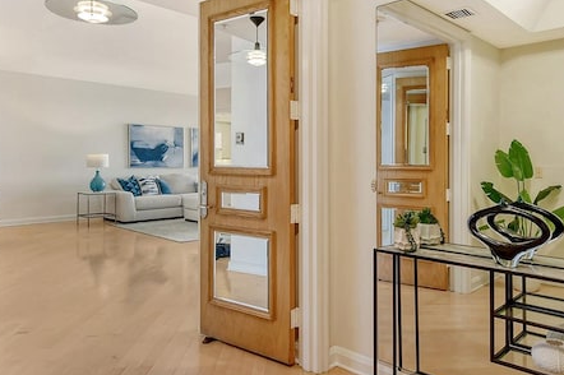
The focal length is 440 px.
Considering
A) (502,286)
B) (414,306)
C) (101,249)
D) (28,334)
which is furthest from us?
(101,249)

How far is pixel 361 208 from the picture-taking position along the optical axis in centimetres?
253

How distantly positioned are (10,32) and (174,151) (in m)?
4.46

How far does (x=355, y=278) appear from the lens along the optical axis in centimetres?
258

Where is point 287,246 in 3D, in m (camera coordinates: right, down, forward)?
(0.04, 0.35, 2.62)

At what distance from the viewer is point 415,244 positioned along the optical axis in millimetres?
2188

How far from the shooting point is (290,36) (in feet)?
8.31

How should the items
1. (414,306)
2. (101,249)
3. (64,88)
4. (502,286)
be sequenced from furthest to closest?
(64,88) → (101,249) → (414,306) → (502,286)

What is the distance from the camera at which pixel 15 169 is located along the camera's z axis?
812 centimetres

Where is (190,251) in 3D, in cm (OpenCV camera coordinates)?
(-123, 86, 605)

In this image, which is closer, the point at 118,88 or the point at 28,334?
the point at 28,334

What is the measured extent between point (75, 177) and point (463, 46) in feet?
27.6

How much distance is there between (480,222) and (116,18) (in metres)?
3.73

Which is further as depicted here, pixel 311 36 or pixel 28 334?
pixel 28 334

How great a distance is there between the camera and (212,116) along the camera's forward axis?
3013 millimetres

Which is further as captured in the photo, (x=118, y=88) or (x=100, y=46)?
(x=118, y=88)

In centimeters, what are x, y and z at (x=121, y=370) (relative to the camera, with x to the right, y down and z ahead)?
(-93, 107, 267)

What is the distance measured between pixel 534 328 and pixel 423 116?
3.80ft

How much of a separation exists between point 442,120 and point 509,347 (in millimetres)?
1146

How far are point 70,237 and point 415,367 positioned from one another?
6.15 m

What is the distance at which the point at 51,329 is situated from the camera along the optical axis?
10.9ft

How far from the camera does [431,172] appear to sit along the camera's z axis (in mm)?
2276

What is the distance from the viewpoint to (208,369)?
266 centimetres
